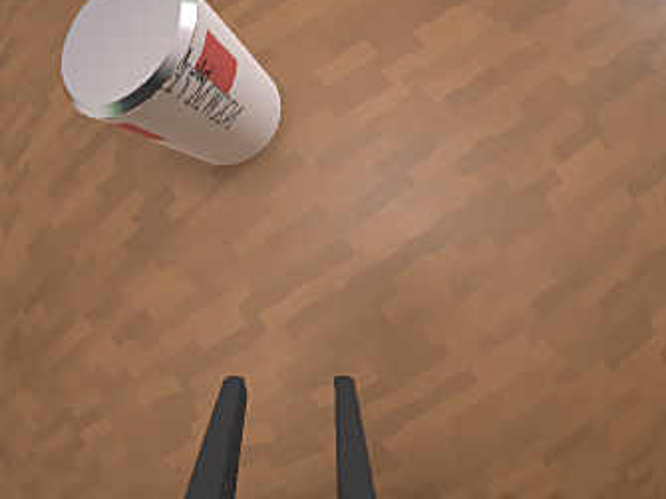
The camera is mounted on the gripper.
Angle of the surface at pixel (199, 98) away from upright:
0 deg
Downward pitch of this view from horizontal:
81 deg
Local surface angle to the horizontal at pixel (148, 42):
0 deg
